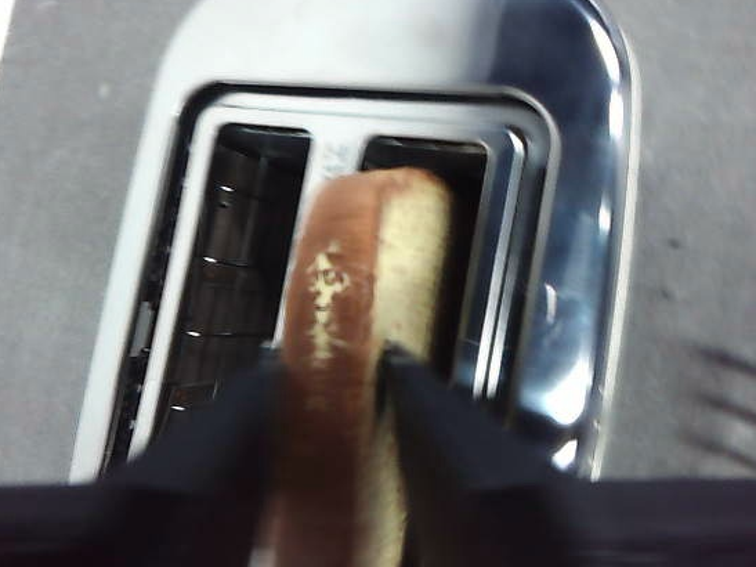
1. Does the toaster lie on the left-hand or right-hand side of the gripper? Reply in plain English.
It's right for the toaster.
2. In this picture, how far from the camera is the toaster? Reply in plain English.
About 16.8 cm from the camera.
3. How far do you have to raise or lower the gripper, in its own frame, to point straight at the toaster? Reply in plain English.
It's 5.5 cm up.
